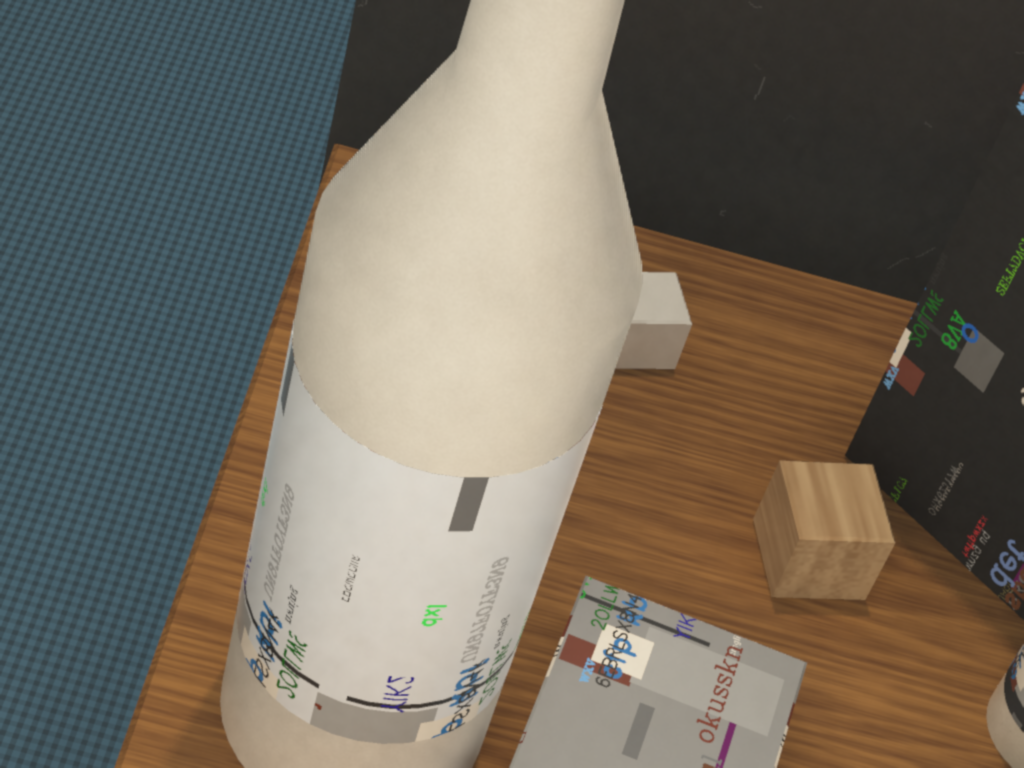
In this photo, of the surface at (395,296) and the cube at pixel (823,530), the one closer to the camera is the surface at (395,296).
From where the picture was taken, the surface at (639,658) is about 660 millimeters away.
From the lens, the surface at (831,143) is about 876 millimeters away.
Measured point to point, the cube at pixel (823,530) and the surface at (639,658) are 77 millimeters apart.
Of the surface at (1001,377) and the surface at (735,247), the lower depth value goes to the surface at (1001,377).
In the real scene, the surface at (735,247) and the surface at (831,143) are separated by 67 millimeters, point to point.
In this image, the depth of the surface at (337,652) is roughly 576 millimeters.
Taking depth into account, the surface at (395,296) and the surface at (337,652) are 121 millimeters apart.
